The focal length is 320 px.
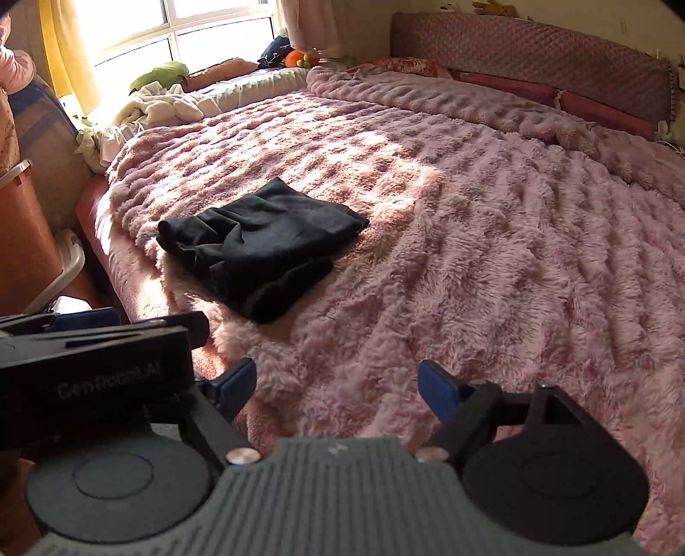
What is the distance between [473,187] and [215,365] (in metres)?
0.47

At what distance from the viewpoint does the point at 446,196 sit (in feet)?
1.64

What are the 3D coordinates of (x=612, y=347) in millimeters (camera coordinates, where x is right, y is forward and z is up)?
(283, 238, -63)

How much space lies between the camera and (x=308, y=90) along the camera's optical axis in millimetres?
1447

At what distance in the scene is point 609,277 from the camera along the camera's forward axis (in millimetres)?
311

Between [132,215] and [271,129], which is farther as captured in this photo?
[271,129]

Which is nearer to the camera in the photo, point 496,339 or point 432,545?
point 432,545

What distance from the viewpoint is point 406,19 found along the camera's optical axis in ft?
5.80

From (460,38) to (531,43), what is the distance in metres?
0.51

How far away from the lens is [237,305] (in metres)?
0.35

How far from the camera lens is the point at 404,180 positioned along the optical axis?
0.55m

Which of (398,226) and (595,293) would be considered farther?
(398,226)

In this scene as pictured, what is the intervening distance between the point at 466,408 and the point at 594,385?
25.6 cm

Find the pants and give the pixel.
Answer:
[261, 243]

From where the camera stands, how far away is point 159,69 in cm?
120.7

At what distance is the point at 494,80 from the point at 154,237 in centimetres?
203.4

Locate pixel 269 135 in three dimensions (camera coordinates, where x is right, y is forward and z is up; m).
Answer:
(-0.201, 0.840, 0.438)

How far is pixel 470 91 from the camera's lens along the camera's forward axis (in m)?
1.04
